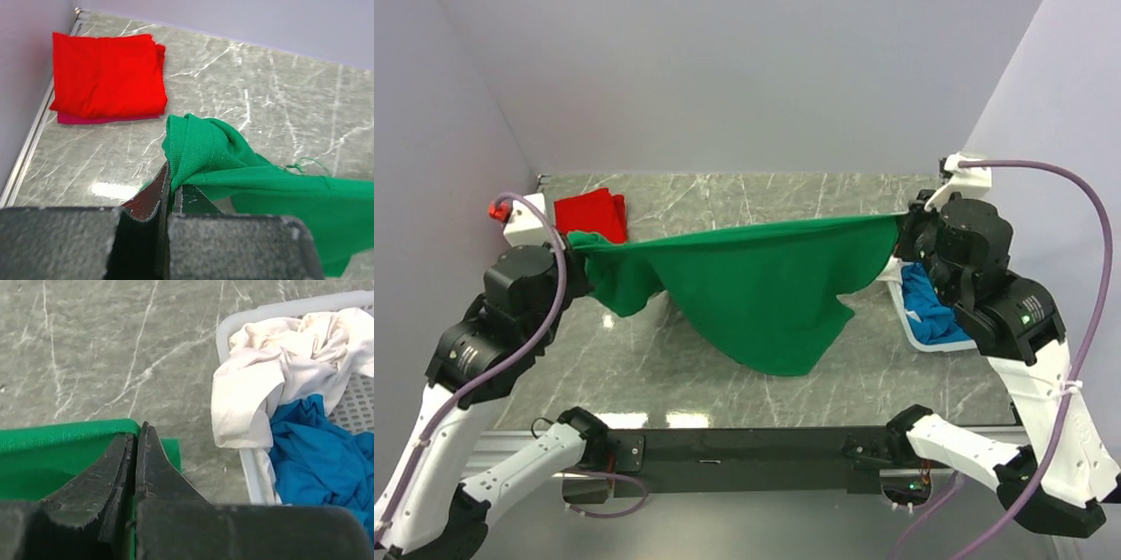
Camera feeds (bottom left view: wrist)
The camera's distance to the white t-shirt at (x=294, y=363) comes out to 48 centimetres.
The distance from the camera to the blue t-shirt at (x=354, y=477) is 45 centimetres.
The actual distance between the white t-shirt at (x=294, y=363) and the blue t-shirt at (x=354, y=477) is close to 14 centimetres.
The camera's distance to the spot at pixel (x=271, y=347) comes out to 49 centimetres.
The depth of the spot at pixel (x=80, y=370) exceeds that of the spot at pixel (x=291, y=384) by 12 centimetres.
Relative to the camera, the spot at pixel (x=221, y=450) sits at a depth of 56 centimetres.
